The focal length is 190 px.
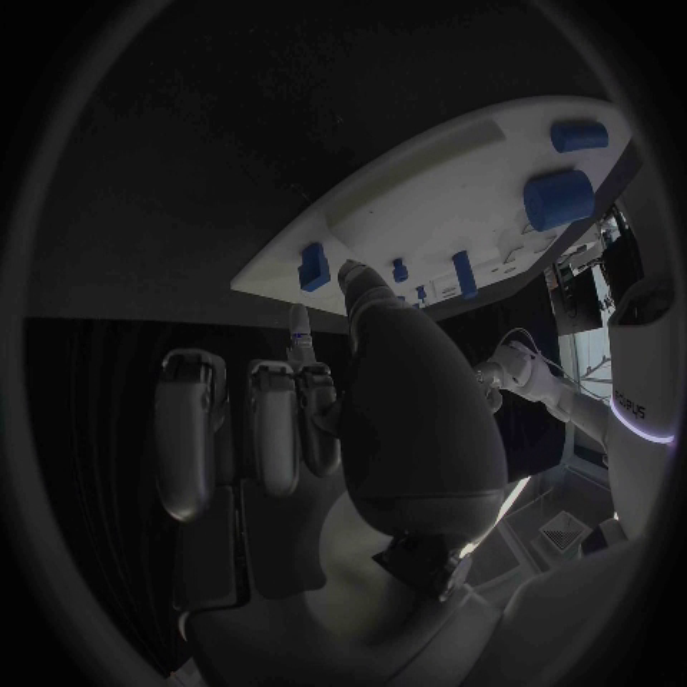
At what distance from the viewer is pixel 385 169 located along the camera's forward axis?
0.086 metres

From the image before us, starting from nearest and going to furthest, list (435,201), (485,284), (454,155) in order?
(454,155)
(435,201)
(485,284)

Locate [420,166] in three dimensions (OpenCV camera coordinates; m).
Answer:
(0.041, -0.072, 0.078)

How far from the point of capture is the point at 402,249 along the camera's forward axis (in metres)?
0.144

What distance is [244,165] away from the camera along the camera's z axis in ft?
0.243

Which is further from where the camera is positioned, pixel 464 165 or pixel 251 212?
pixel 251 212

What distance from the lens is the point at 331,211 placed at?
0.343 ft

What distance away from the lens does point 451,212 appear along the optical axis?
106 millimetres

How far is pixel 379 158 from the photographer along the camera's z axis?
8.7cm

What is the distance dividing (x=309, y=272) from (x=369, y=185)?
66 millimetres

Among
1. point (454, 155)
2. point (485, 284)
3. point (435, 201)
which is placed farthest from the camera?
point (485, 284)

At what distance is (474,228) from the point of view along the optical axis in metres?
0.125

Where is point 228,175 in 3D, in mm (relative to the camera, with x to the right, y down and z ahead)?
(-58, -70, 75)

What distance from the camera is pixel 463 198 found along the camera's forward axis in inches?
3.67

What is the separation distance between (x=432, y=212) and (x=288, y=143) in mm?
92

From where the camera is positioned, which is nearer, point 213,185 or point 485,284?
point 213,185

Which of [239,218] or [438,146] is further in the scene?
[239,218]

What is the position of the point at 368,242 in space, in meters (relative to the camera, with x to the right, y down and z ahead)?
(0.021, -0.056, 0.128)

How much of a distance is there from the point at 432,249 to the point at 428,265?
32 millimetres

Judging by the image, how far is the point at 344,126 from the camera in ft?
0.228

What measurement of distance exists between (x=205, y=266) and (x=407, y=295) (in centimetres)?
28.9

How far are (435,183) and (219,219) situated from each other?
0.424 ft
